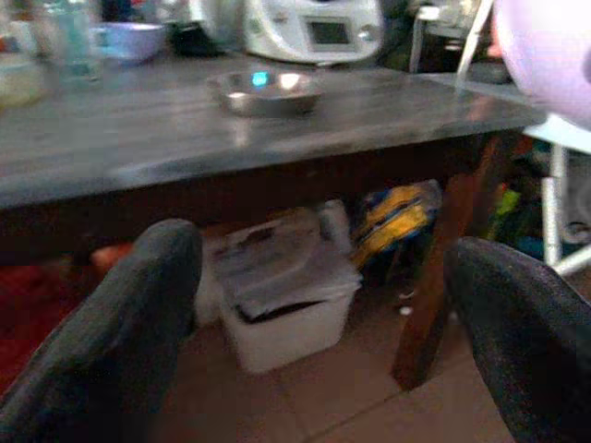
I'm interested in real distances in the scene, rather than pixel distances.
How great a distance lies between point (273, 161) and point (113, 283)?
1.067 feet

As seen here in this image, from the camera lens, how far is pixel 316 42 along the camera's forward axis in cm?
77.9

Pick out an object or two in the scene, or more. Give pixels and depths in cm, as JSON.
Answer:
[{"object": "plastic box", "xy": [277, 315], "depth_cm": 90.4}]

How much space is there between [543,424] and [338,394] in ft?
3.126

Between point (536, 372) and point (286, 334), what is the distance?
0.926 m

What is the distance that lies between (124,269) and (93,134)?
0.387m

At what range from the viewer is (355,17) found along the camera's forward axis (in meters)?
0.823

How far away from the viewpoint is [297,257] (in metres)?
0.956

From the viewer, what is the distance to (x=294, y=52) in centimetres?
75.8

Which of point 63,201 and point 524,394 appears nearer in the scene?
point 524,394

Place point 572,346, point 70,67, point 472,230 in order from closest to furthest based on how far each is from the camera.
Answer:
point 572,346 → point 70,67 → point 472,230

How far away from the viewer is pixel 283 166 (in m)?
0.395

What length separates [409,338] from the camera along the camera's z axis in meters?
0.877

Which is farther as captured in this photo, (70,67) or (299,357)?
(299,357)

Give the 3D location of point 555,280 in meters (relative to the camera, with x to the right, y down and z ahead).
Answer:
(0.051, 0.012, 0.074)

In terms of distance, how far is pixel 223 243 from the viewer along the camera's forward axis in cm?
97.5

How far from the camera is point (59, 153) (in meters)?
0.352

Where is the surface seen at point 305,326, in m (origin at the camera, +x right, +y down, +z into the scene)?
(0.016, 0.270, 0.964)
